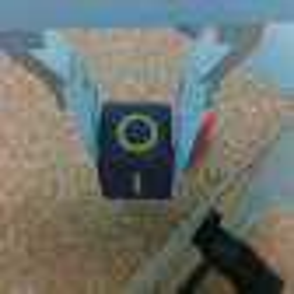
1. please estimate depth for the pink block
The pink block is at a depth of 24.4 cm.
